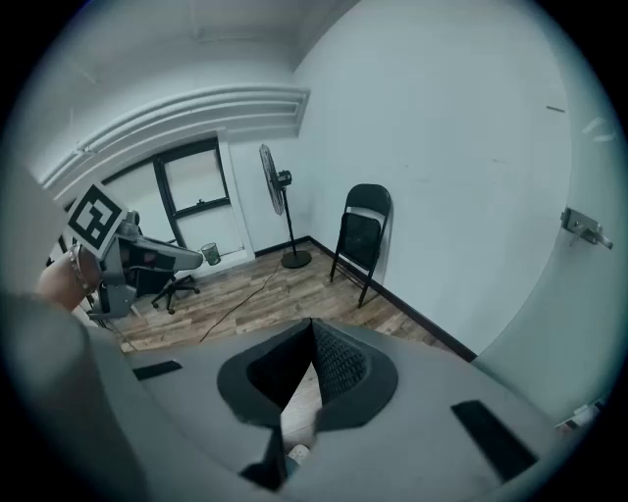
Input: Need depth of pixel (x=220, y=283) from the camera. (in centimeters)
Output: 161.9 centimeters
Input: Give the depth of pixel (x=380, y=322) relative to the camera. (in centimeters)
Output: 102.0 centimeters
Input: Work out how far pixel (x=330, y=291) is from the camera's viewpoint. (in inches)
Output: 54.6 inches
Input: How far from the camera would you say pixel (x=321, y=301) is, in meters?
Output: 1.288 meters
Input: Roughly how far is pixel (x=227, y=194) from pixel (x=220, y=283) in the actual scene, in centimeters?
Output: 115.8 centimeters
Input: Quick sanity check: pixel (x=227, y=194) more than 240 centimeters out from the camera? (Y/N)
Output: N
